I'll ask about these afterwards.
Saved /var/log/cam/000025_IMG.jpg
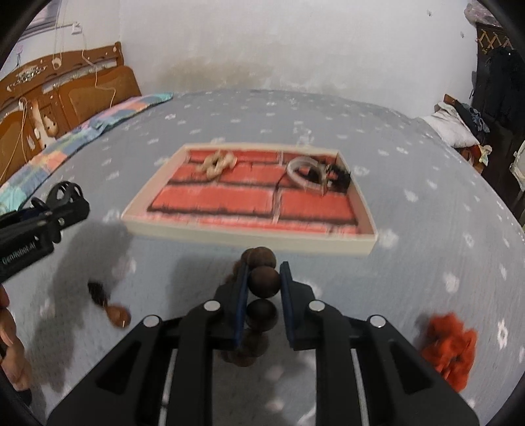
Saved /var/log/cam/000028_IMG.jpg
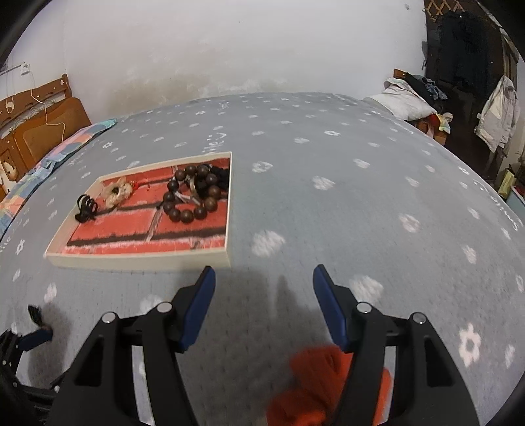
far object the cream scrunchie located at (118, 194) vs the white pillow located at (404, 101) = the white pillow
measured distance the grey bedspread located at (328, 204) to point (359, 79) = 1486 millimeters
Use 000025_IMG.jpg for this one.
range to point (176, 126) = 625 millimeters
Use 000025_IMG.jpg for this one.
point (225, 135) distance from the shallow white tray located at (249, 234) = 405 millimeters
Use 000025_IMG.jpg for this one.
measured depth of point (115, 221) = 266 millimeters
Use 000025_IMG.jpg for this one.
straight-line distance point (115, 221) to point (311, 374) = 336 millimeters
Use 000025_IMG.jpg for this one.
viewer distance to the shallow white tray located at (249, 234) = 215 millimeters
